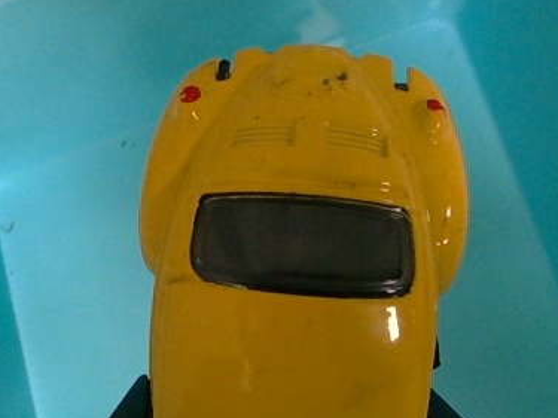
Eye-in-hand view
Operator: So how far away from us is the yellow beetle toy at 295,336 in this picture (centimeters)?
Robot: 7.1
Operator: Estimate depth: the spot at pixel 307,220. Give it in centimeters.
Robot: 7.4
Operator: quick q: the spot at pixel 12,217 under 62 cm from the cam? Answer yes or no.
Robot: Yes.
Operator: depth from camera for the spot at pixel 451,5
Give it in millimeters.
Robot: 242
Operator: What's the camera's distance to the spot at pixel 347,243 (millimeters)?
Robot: 73
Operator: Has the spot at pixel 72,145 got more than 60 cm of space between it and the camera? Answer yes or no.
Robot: No.
